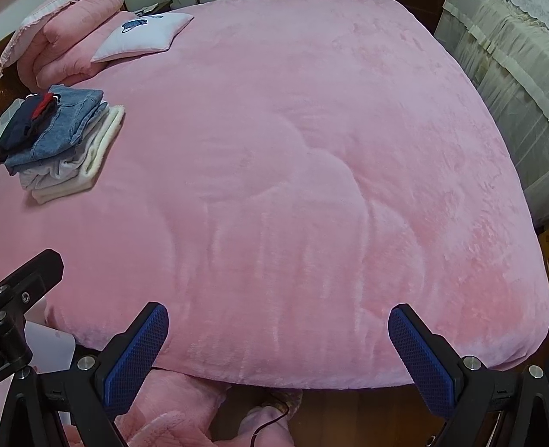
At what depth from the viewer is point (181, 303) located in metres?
0.679

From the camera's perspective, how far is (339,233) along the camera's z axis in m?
0.751

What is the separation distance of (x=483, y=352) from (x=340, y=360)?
1.440 ft

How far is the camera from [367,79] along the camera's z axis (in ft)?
3.493

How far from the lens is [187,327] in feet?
2.112

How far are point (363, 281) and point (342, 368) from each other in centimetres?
23.8

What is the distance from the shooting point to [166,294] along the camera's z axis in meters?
0.694

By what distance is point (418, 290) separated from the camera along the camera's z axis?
65.9cm

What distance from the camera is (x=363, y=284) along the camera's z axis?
682mm

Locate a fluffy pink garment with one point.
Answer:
(181, 442)

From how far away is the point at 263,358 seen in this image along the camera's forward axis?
61.0 centimetres

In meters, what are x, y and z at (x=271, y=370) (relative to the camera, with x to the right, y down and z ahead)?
(-0.006, 0.368, 0.602)

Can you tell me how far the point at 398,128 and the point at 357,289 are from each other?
2.146 ft

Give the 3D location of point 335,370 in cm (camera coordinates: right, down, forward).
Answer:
(15.5, 36.8, 58.9)
